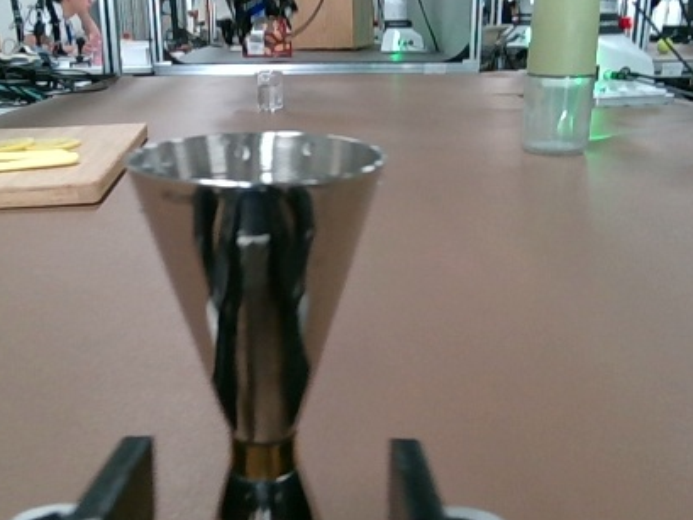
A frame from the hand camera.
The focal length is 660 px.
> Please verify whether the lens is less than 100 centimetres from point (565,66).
Yes
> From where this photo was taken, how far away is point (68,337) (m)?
Around 0.300 metres
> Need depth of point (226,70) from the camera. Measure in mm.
Around 2253 millimetres
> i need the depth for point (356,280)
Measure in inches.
Around 14.6 inches
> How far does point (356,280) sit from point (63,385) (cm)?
Around 16.6 centimetres
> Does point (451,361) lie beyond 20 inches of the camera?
No
